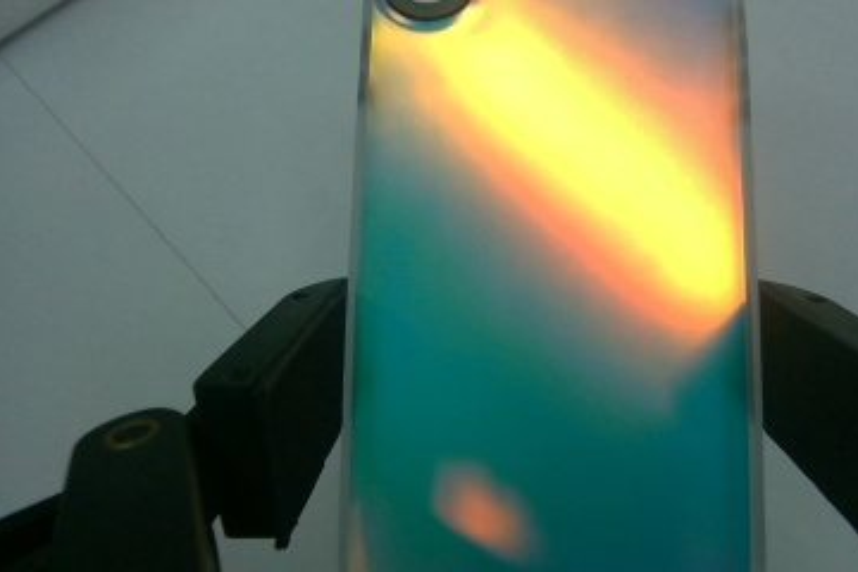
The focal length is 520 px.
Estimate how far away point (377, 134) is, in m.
0.086
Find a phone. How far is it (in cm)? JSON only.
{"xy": [551, 434], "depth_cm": 7.9}
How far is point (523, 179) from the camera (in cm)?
8.5
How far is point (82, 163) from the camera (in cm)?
21.7
